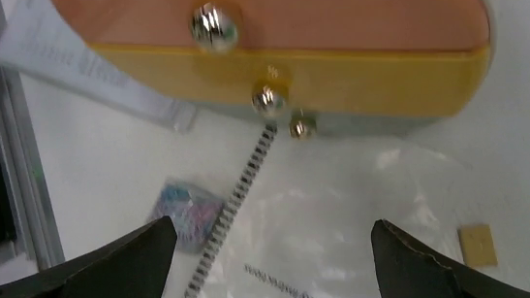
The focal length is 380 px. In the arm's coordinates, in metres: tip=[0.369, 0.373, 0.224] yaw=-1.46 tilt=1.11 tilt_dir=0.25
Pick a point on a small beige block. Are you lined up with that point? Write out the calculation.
Small beige block: pixel (477, 240)
Spot straight below the gripper: (339, 248)
Offset right in the picture: about 0.109 m
Offset up in the picture: about 0.005 m
Picture right, in the arm's axes = (cos(yaw), sin(yaw)) = (cos(-1.46), sin(-1.46)) = (0.111, -0.994)
Picture up, in the arm's axes = (-sin(yaw), cos(yaw)) = (0.994, 0.111)
Move = offset right * picture right + offset up * picture up = 0.109 * (0.111, -0.994) + 0.005 * (0.994, 0.111) = (0.017, -0.108) m
New position = tip + move = (0.369, 0.373) + (0.017, -0.108) = (0.386, 0.265) m
Distance to move = sqrt(0.017^2 + (-0.108)^2) = 0.109 m
Lined up (within 0.02 m)? 0.109 >= 0.02, so no
